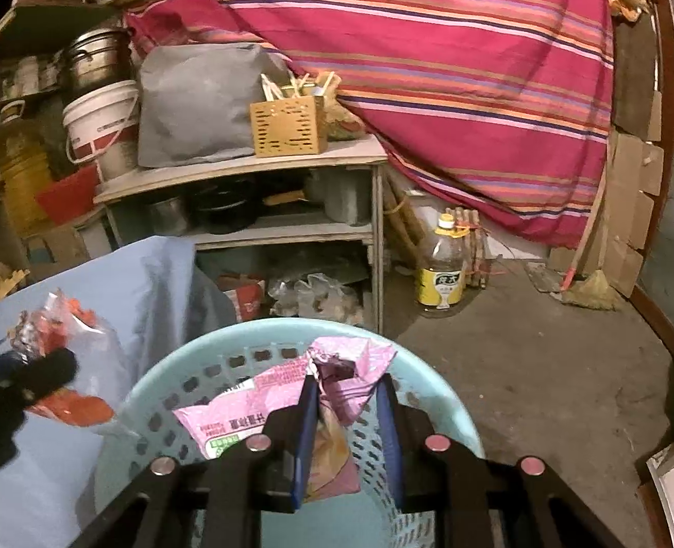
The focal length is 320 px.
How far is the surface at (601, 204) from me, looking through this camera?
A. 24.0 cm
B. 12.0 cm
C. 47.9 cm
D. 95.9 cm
D.
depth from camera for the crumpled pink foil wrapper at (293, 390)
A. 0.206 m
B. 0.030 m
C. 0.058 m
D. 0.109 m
D.
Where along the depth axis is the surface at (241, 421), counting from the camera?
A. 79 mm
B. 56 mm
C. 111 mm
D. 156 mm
C.
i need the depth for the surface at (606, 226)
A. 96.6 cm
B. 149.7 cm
A.
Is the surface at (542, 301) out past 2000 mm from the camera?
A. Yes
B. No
B.
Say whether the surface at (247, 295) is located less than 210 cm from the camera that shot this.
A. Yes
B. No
A.
